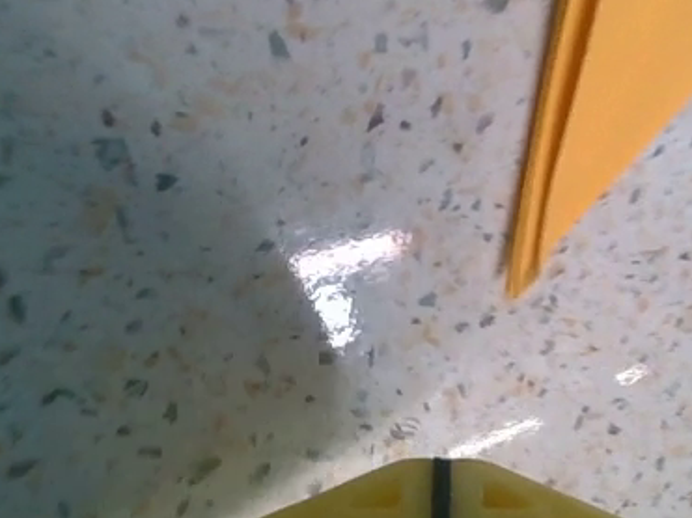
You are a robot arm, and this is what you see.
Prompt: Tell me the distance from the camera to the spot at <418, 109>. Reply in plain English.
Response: Looks like 91 mm.

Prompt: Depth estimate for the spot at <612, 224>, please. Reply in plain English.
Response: It's 117 mm away.

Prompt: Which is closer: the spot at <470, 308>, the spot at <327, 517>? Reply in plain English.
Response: The spot at <327, 517> is the nearer one.

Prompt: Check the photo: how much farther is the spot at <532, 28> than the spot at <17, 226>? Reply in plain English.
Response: About 21 mm.

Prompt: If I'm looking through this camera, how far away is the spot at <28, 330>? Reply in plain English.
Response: About 78 mm from the camera.

